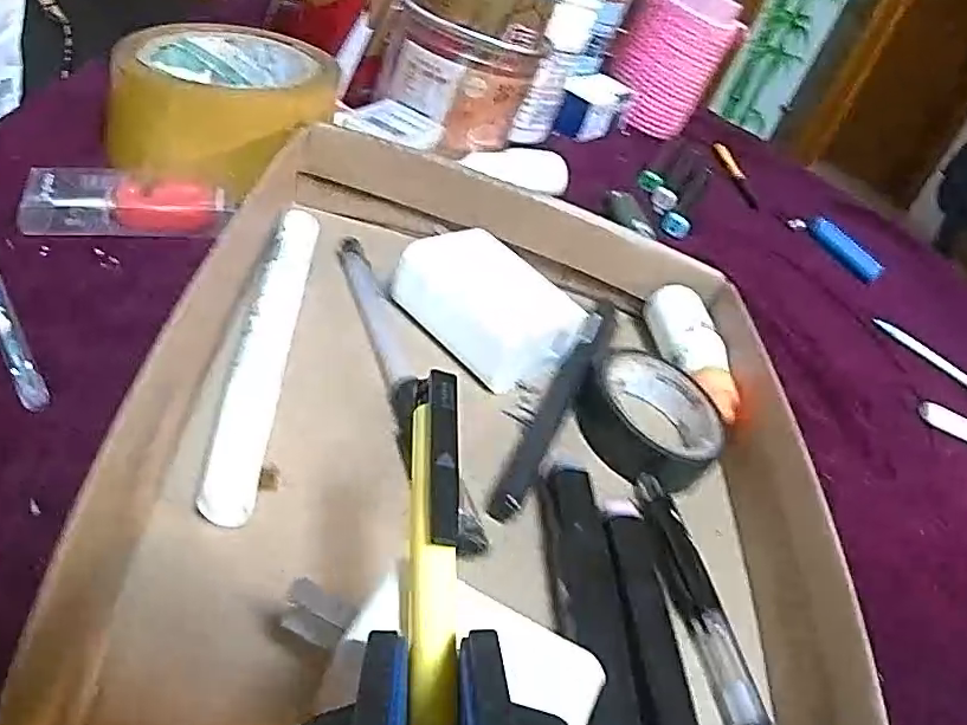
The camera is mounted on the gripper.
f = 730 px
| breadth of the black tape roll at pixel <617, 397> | 0.054 m |
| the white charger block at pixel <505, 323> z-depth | 0.244 m |
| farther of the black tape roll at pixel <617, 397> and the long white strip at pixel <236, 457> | the black tape roll |
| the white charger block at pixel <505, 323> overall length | 0.067 m |
